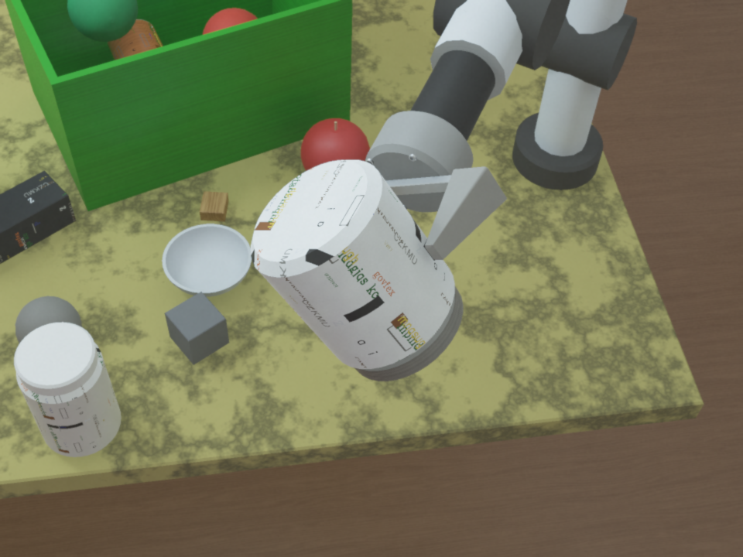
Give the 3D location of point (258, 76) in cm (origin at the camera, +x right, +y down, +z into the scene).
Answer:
(-11.2, -20.1, 100.3)

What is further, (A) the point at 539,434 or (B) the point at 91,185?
(B) the point at 91,185

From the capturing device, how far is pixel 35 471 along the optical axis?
2.785 feet

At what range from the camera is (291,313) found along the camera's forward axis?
957 millimetres

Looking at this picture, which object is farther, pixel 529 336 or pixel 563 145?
pixel 563 145

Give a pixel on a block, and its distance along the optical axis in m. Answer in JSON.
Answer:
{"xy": [213, 206], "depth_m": 1.018}

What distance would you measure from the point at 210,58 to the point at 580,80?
1.163 feet

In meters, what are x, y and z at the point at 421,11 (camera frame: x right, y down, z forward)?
(0.062, -0.331, 1.245)

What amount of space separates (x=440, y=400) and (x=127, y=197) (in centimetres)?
39.4

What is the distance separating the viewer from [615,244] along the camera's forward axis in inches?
40.30

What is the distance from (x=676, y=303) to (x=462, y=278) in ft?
3.047

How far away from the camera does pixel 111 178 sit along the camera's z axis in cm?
100.9

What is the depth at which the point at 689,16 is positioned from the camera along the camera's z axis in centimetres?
230.3

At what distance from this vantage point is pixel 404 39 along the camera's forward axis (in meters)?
1.211

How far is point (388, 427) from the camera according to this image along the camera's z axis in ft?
2.906

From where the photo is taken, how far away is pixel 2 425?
87.4cm

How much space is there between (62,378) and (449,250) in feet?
1.174

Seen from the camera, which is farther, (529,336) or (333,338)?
(529,336)
